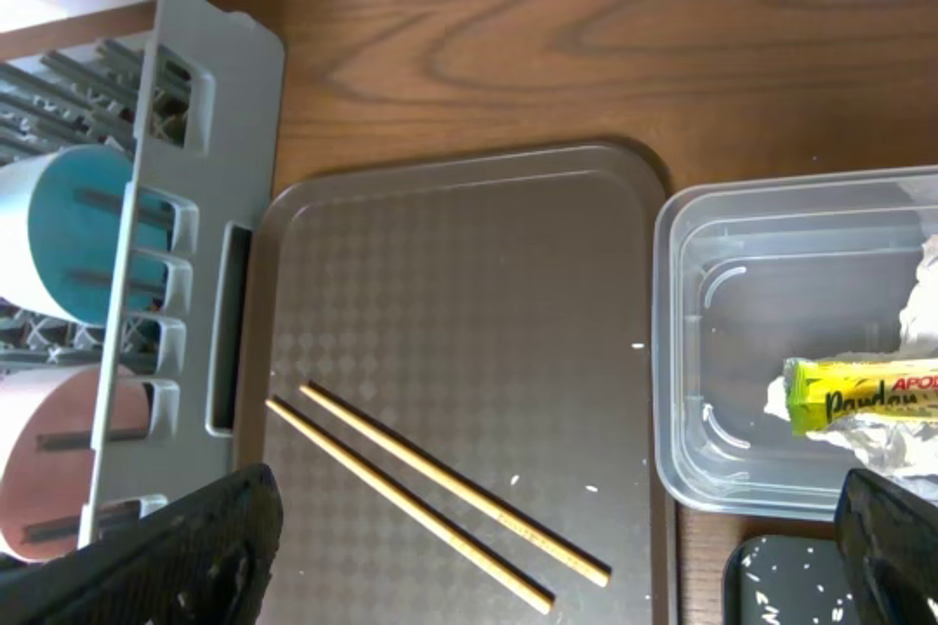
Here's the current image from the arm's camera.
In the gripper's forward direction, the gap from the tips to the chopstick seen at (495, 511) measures 0.19 m.
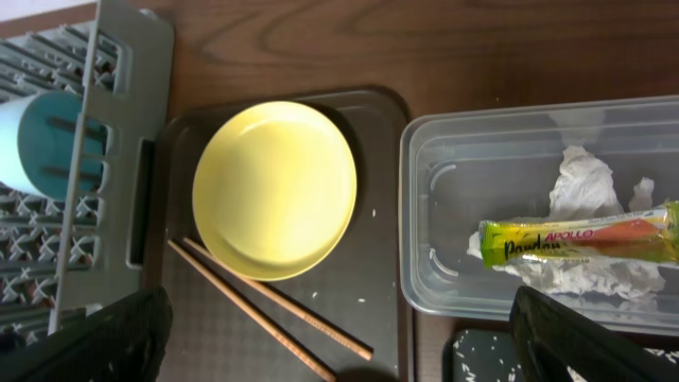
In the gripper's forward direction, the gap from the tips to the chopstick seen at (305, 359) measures 0.16 m.
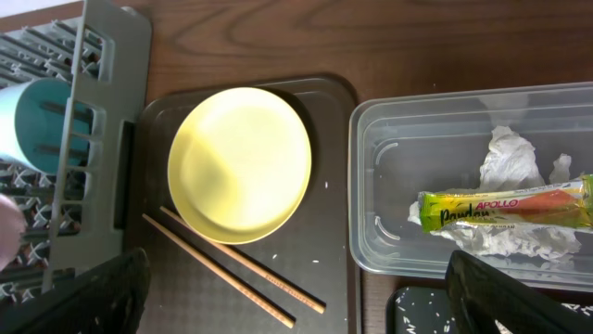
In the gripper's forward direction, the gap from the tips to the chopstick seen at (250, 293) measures 0.18 m.
